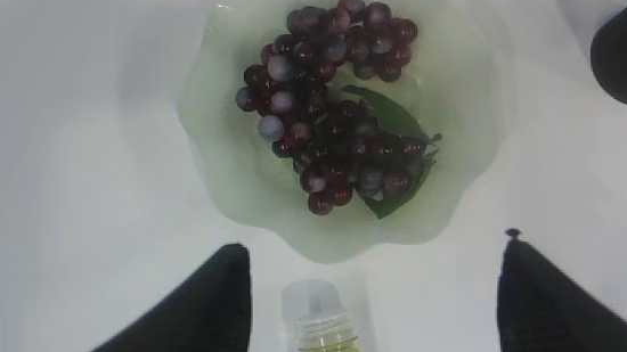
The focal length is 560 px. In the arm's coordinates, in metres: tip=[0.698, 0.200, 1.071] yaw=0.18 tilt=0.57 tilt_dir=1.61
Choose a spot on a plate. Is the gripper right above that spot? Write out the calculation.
Plate: at (467, 51)
Going straight down, the gripper lands at: (335, 260)
Error right in the picture ≈ 0.094 m
Error up in the picture ≈ 0.149 m
Picture right, in the arm's axes = (cos(yaw), sin(yaw)) = (cos(0.18), sin(0.18)) = (0.984, 0.179)
Picture up, in the arm's axes = (-sin(yaw), cos(yaw)) = (-0.179, 0.984)
Move = error right * picture right + error up * picture up = 0.094 * (0.984, 0.179) + 0.149 * (-0.179, 0.984) = (0.066, 0.163) m
Goal = tip + move = (0.698, 0.200) + (0.066, 0.163) = (0.764, 0.363) m
Distance to move = sqrt(0.066^2 + 0.163^2) = 0.176 m
Lined up (within 0.02 m)? 0.176 >= 0.02, so no
